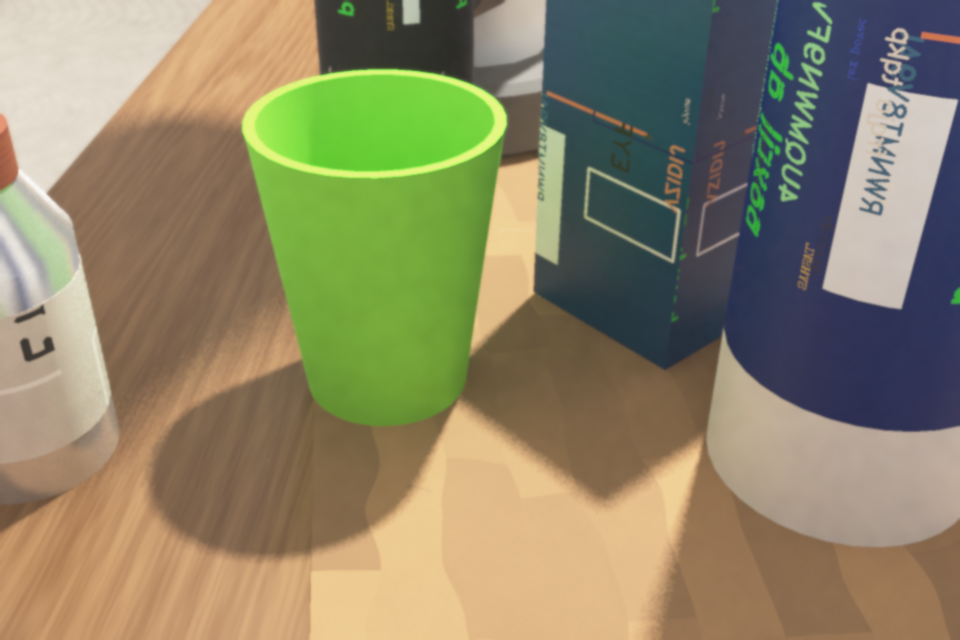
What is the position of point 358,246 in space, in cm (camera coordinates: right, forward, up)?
(-3.2, 28.6, 1.9)

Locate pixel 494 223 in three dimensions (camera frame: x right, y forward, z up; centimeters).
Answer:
(0.6, 43.6, 3.9)

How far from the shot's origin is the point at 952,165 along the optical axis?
0.228 m

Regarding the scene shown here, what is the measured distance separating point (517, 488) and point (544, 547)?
2.4 centimetres

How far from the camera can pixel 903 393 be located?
262 mm

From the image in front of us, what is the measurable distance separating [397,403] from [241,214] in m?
0.153

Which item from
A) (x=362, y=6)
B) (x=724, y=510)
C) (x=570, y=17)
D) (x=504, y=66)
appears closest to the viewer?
(x=724, y=510)

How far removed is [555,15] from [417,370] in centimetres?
11.6

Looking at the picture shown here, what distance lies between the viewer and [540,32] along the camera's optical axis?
0.493 meters

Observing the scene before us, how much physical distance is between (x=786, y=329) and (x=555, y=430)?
86 mm

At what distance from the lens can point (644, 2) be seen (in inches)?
11.96

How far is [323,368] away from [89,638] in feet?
0.324

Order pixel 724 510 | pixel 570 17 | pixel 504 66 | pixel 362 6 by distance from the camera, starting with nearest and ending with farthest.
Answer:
pixel 724 510, pixel 570 17, pixel 362 6, pixel 504 66

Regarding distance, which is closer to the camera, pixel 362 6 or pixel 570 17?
pixel 570 17

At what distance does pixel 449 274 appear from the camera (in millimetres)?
302

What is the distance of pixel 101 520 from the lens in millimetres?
297

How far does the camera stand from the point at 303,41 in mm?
608

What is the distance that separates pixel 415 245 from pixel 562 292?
0.337 feet

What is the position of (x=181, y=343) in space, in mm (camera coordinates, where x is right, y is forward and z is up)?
(-101, 366, -8)

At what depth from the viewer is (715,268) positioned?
1.139 feet

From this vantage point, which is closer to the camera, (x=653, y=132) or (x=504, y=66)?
(x=653, y=132)

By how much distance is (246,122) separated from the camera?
29.8 centimetres
